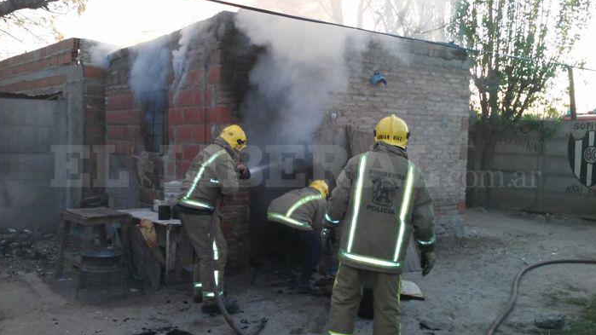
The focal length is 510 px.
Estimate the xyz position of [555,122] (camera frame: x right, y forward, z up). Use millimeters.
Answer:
(6061, 12080, 1064)

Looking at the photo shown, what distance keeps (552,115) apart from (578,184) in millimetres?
3041

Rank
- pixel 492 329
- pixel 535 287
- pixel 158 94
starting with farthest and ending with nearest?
1. pixel 158 94
2. pixel 535 287
3. pixel 492 329

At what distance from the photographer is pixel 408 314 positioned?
17.1 ft

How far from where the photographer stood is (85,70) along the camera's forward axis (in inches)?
340

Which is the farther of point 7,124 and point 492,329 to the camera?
point 7,124

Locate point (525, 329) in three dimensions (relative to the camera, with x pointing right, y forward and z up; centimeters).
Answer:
(215, 485, -153)

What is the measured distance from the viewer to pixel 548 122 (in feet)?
40.0

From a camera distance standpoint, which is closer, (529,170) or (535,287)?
(535,287)

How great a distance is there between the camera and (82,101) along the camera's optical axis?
869 centimetres

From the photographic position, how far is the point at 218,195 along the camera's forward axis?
5.29 meters

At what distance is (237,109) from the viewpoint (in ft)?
21.2

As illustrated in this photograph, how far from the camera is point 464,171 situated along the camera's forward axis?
8.91m

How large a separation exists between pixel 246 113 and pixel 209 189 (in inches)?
64.6

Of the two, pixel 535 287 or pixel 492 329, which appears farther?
pixel 535 287

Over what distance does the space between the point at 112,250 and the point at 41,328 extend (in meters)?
1.35

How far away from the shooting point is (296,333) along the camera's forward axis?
4.69 meters

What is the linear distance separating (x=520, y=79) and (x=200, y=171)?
1029 centimetres

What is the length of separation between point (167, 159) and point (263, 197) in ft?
4.93

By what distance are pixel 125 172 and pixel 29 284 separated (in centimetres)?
266

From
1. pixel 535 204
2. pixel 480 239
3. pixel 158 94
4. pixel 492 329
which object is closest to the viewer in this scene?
pixel 492 329

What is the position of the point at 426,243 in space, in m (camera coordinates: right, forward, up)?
(0.99, 3.96, -0.59)

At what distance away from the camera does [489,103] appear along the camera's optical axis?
13247mm
